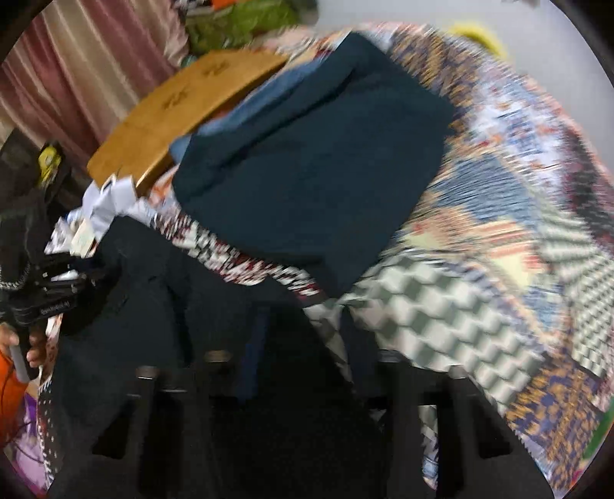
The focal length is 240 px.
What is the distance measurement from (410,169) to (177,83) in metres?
0.612

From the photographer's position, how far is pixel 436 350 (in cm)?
11.4

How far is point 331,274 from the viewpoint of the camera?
0.159 meters

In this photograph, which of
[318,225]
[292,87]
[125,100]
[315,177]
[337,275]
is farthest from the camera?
[125,100]

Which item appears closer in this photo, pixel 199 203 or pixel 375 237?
pixel 375 237

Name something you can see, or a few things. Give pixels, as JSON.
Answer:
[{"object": "pants", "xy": [154, 307]}]

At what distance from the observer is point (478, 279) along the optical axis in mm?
117

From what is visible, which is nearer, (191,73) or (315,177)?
(315,177)

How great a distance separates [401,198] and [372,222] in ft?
0.141

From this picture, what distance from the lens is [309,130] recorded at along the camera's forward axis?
21.9 centimetres

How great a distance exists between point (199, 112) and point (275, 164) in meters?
0.278

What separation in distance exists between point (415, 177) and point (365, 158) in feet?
0.171

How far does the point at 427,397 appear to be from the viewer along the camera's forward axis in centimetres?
6.2

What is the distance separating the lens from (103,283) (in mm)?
176

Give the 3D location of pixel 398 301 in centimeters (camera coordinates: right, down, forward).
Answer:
(6.0, 2.9, 13.4)

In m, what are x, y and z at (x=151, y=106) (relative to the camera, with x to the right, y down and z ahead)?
(-0.366, -0.363, 0.414)

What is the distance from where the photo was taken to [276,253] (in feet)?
0.614

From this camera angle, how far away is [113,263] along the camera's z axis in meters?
0.186
